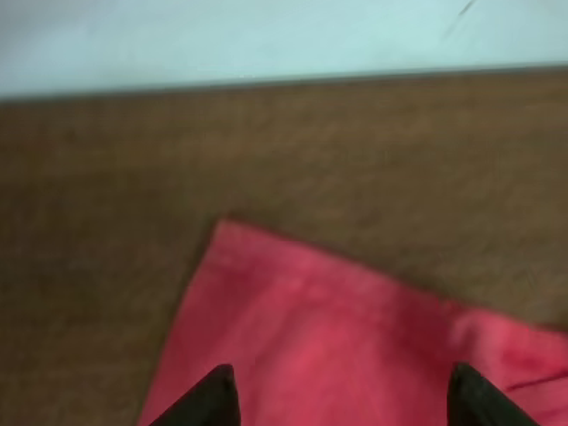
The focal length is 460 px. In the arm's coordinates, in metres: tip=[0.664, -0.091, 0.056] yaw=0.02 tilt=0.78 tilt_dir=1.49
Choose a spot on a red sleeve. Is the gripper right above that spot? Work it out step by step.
Red sleeve: pixel (360, 351)
Spot straight below the gripper: (327, 383)
Gap right in the image ≈ 0.010 m
Gap up in the image ≈ 0.010 m
Image right, in the arm's axes = (cos(yaw), sin(yaw)) = (cos(0.02), sin(0.02)) = (1.000, 0.020)
Image up, in the arm's axes = (-sin(yaw), cos(yaw)) = (-0.020, 1.000)
Move = gap right × image right + gap up × image up = 0.010 × (1.000, 0.020) + 0.010 × (-0.020, 1.000) = (0.010, 0.010) m
Goal = tip + move = (0.664, -0.091) + (0.010, 0.010) = (0.674, -0.081) m
Distance to move = √(0.010² + 0.010²) = 0.014 m
Lined up (within 0.02 m)? 0.014 < 0.02, so yes
